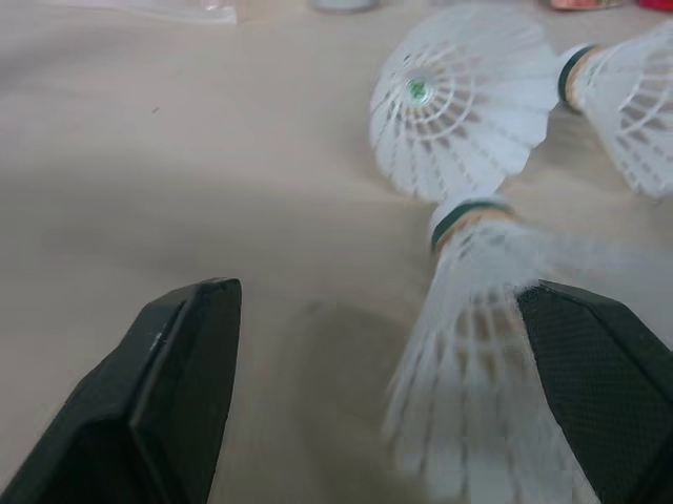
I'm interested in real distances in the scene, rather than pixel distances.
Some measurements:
Query: What distance separates the spot at (217, 313) from the spot at (427, 361)?
Result: roughly 2 inches
Query: The spot at (527, 161) is how far from the camera?
Result: I'd say 7 inches.
Query: Which has more distance from the camera: the spot at (287, 221) or the spot at (352, 321)?
Result: The spot at (287, 221) lies farther out.
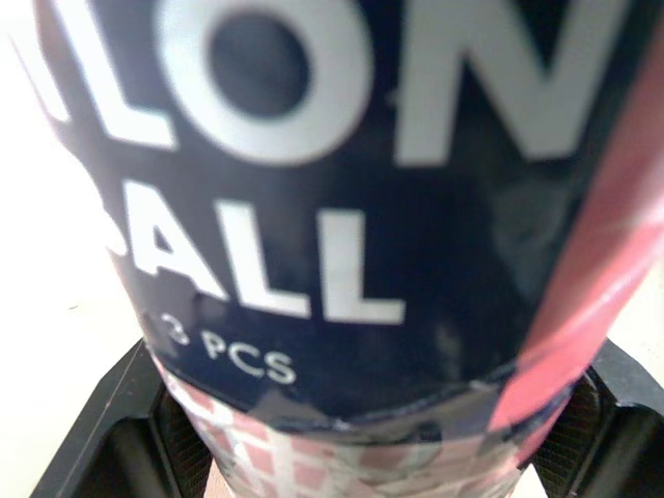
Query: Which has more distance from the camera: the spot at (572, 267) or the spot at (579, 457)?
Result: The spot at (579, 457) lies farther out.
